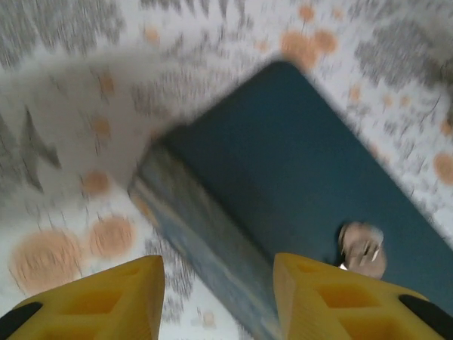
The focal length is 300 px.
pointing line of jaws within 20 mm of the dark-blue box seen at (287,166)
No.

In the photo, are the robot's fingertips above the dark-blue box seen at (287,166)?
No.

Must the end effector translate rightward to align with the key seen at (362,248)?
Yes.

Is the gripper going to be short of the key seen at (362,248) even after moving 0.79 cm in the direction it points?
Yes.

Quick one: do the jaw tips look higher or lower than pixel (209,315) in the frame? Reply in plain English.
The jaw tips are higher in the frame.

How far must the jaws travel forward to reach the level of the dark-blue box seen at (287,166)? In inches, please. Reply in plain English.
Depth-wise, along the approach, the dark-blue box seen at (287,166) lies in front of the fingers by 1.3 in.

